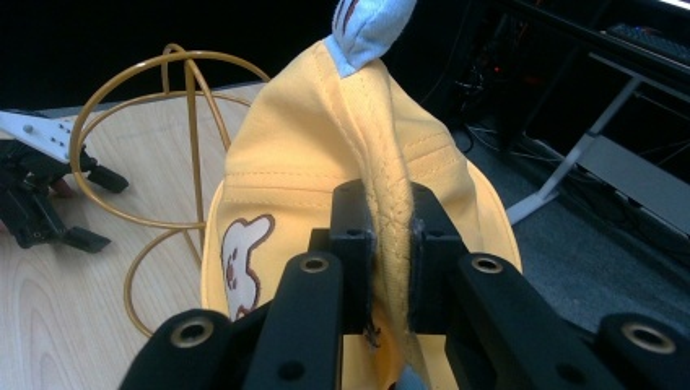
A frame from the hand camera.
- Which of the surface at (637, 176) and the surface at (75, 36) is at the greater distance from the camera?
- the surface at (637, 176)
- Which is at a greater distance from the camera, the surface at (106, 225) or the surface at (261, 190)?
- the surface at (106, 225)
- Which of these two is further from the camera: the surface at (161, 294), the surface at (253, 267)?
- the surface at (161, 294)
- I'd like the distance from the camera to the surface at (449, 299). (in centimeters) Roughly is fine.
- 8 centimeters
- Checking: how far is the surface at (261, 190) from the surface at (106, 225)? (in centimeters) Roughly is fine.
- 38 centimeters
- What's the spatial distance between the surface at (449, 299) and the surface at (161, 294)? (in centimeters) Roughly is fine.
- 37 centimeters
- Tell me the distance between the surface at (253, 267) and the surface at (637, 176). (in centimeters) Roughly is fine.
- 168 centimeters
